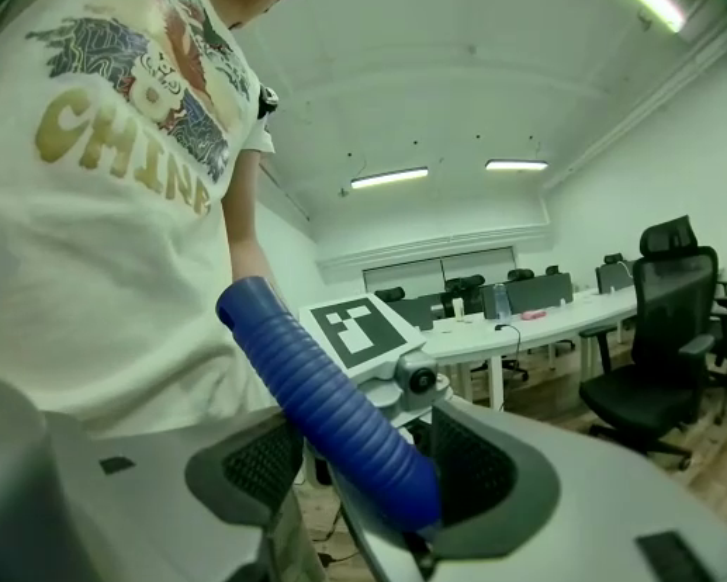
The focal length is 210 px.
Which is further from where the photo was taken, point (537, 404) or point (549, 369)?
point (549, 369)

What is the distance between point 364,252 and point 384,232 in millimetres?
601

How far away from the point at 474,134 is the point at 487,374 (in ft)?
12.23

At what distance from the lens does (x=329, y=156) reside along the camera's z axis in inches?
129.40

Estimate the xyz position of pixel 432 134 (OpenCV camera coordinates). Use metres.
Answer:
(1.099, -2.549, 2.949)

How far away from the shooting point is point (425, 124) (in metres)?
2.75

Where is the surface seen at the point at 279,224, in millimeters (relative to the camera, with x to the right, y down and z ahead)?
(-1399, -1122, 3353)

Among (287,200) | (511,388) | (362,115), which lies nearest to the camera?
(511,388)

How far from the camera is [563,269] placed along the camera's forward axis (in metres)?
3.67

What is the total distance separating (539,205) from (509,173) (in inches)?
40.88

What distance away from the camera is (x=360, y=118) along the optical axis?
258.3 centimetres

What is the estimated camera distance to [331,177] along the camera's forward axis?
384.1 cm

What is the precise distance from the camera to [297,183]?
382.8 cm

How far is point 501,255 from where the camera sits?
4.43m

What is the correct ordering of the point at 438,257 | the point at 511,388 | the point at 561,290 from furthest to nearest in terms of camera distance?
the point at 438,257 → the point at 511,388 → the point at 561,290

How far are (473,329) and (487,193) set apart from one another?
13.891 feet

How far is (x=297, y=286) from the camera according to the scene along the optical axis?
3484mm

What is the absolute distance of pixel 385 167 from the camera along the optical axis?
12.284 feet

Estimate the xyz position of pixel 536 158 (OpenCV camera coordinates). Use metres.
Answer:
(3.545, -2.809, 3.299)

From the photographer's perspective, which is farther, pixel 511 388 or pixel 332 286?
pixel 332 286

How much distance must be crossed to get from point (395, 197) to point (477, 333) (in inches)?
157.61

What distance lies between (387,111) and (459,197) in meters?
2.47

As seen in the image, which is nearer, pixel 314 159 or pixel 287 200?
pixel 314 159
